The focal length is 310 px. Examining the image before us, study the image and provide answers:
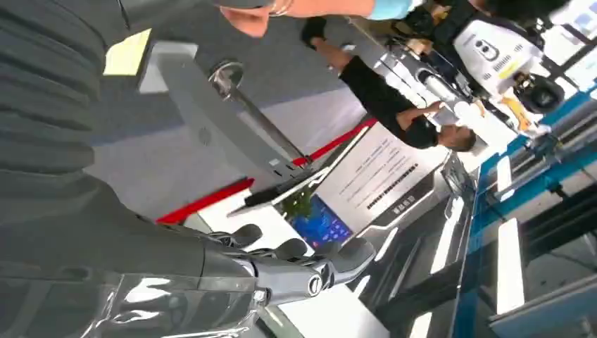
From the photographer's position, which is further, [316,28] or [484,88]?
[316,28]

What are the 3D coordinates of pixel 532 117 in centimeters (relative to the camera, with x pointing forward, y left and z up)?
(157.5, -122.1, 28.2)

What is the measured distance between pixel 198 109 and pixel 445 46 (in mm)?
1314

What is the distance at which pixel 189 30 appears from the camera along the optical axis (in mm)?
1649

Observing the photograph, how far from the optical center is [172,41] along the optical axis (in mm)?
1591

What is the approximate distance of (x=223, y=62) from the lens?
2.032 metres

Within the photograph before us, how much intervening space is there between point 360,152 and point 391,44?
5.519 meters

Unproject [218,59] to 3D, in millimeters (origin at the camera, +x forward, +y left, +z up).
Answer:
(1999, 529, 736)

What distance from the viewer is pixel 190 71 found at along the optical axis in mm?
1588

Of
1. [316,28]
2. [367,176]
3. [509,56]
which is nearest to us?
[509,56]

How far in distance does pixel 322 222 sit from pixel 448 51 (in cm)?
707.1

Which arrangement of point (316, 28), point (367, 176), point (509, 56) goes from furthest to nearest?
point (367, 176), point (316, 28), point (509, 56)

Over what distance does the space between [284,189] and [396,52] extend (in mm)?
1182

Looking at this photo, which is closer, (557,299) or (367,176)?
(557,299)

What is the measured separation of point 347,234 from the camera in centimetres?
837.3

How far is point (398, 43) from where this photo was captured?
1.857 metres

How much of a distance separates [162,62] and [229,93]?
56.9cm

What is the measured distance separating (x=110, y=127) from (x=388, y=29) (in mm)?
1799

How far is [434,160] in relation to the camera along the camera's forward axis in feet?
21.047

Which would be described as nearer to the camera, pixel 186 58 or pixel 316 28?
pixel 186 58

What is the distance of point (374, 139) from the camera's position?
698.9 cm

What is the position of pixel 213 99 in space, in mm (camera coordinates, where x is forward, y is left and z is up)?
(1536, 430, 362)

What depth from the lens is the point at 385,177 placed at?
7.207 meters
